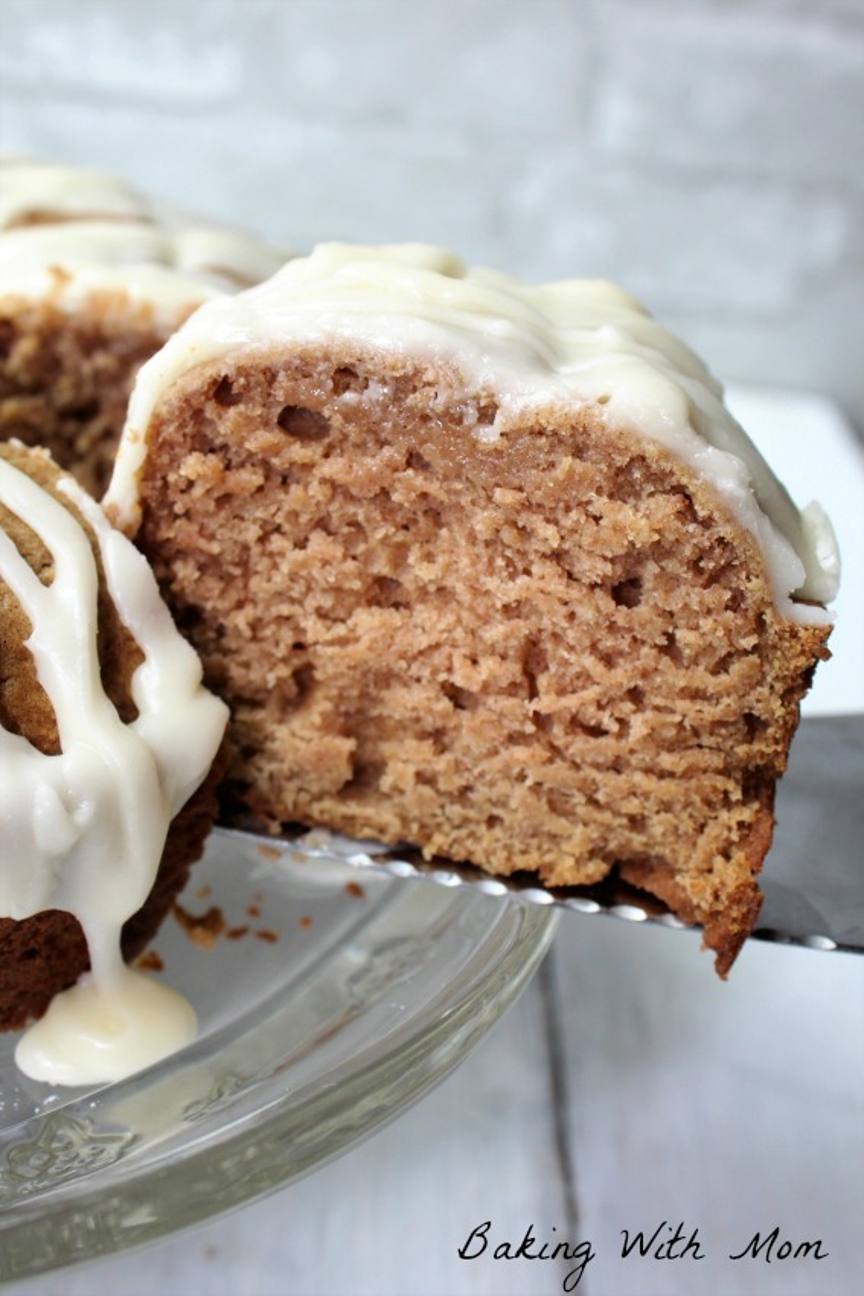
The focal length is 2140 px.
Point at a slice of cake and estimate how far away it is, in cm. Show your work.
Location: (480, 575)
Endpoints: (176, 337), (773, 795)
Span in the image = √((773 − 176)² + (795 − 337)²) = 752 px
Real span ≈ 9.0 cm
Depth = focal length × real span ÷ span in the image = 2140 × 9.0 ÷ 752 = 25.6 cm
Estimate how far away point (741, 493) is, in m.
0.242
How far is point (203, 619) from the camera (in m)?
0.270
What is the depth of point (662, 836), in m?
0.265
